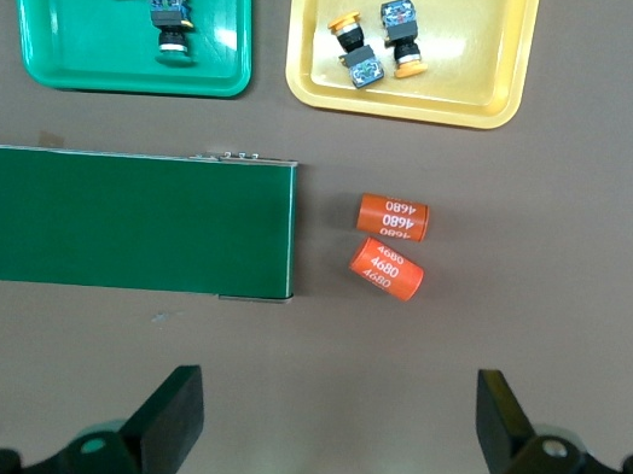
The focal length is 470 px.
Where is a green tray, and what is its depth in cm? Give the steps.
Pixel: (86, 39)
Endpoints: (17, 7), (250, 7)
Size in pixels = 250 - 17 = 233 px
Physical size ~ 25.4 cm
Depth = focal length * physical size / size in pixels = 470 * 25.4 / 233 = 51.2 cm
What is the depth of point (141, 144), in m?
0.56
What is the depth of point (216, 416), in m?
0.64
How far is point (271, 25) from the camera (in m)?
0.53
